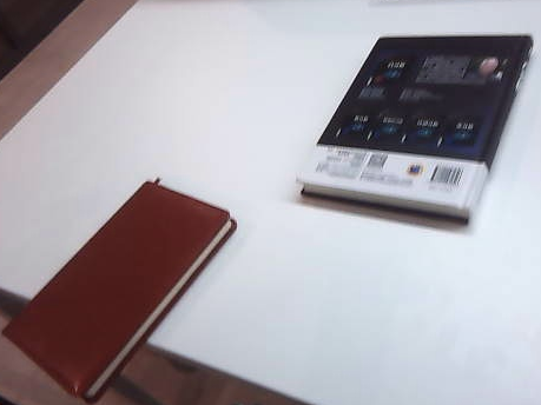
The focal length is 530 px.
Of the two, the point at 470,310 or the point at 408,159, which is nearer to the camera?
the point at 470,310

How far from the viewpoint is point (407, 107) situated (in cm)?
55.8

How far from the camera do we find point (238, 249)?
0.544 metres

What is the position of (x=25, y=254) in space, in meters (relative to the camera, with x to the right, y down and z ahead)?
(-0.294, 0.063, 0.660)

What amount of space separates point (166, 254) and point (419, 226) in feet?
0.815

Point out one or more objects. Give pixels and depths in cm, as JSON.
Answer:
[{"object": "black book", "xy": [421, 118], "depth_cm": 54.0}, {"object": "red book", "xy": [120, 284], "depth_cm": 54.0}]

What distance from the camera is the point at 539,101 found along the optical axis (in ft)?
1.742

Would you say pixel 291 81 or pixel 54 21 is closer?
pixel 291 81

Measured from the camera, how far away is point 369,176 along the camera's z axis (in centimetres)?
51.4

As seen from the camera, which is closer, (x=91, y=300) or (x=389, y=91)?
(x=91, y=300)

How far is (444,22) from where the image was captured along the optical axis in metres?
0.672

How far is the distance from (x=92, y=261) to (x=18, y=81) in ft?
8.856

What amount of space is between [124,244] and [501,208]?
14.84 inches

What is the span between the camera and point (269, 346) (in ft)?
1.507

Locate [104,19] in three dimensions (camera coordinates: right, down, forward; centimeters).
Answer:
(-93.7, -103.6, 307.5)

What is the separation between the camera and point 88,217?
0.666 metres

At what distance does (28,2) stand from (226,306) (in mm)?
3265

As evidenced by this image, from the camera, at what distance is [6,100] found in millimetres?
2807
